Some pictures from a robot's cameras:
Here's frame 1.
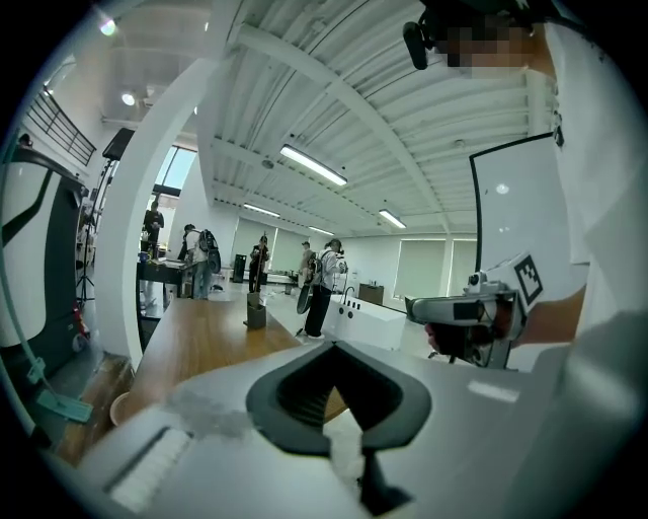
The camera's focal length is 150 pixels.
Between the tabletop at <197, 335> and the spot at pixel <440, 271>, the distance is 5.1 m.
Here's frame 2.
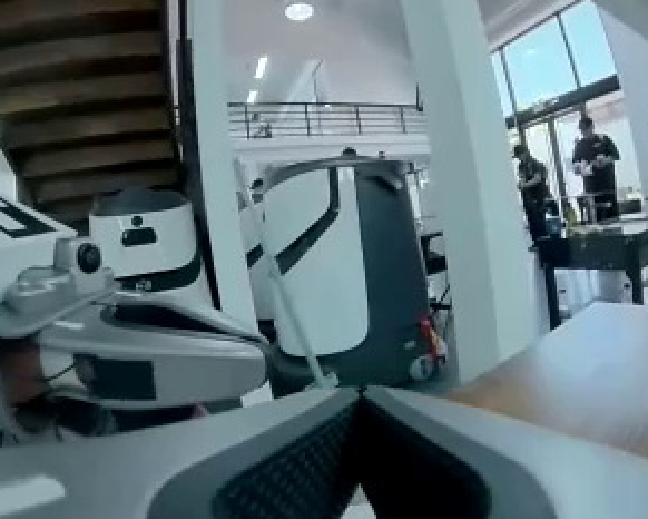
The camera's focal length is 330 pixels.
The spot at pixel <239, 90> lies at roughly 6.5 m from the camera.
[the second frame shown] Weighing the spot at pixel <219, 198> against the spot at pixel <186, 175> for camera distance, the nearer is the spot at pixel <219, 198>.
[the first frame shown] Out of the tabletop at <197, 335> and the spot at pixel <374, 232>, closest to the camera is the tabletop at <197, 335>.
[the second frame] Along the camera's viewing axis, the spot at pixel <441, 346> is 1.4 m out.
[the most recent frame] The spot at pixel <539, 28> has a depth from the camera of 5.0 m.
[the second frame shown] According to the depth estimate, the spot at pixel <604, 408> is 0.4 m from the camera.
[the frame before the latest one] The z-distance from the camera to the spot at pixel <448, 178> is 2.0 m.
